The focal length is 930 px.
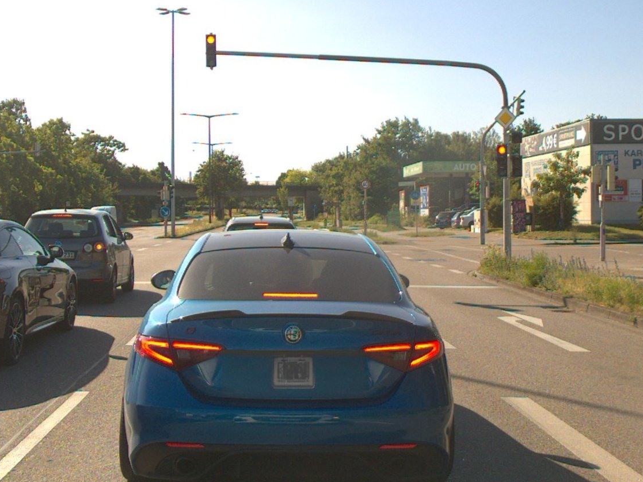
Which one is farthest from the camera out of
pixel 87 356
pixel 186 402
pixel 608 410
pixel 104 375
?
pixel 87 356

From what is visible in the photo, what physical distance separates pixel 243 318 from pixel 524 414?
11.8ft

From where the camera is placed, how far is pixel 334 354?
184 inches

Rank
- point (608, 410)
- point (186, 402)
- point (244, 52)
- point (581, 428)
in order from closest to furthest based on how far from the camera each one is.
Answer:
point (186, 402), point (581, 428), point (608, 410), point (244, 52)

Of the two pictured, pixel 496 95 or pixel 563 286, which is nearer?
pixel 563 286

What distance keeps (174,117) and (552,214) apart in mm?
24868

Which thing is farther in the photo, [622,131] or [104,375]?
[622,131]

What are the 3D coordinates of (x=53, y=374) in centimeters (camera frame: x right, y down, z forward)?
(-259, 123, 890)

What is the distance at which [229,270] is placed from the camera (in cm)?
496

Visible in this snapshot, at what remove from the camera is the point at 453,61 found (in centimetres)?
2484

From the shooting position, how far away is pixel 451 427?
465 centimetres

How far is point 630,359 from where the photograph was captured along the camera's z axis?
34.6ft

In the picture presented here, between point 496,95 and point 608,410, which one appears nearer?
point 608,410

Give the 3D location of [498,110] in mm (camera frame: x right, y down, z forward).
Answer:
(4701, -3296, 24769)

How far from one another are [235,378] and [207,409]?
20 cm

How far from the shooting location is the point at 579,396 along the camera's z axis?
8.32 m

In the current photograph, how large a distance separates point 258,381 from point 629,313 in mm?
11175

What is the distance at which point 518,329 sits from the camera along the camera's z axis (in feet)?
43.4

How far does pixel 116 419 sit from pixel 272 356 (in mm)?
2762

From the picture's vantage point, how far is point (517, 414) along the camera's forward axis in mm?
7414

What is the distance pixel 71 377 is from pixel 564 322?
821 cm

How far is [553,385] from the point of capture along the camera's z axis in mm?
8786

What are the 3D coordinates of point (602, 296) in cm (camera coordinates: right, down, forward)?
(485, 91, 1625)
